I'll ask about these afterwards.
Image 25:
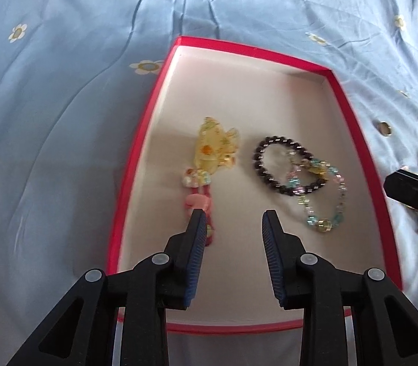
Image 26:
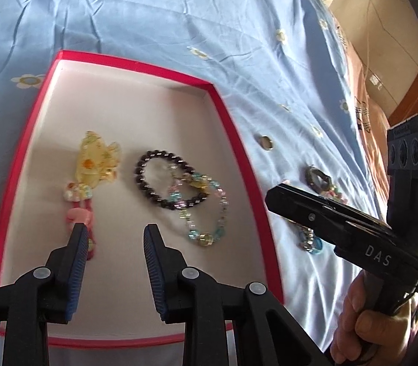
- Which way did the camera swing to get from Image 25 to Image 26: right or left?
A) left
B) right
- B)
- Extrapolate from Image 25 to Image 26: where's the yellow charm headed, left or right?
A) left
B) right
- A)
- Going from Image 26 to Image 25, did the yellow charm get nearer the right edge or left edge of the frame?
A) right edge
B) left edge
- A)
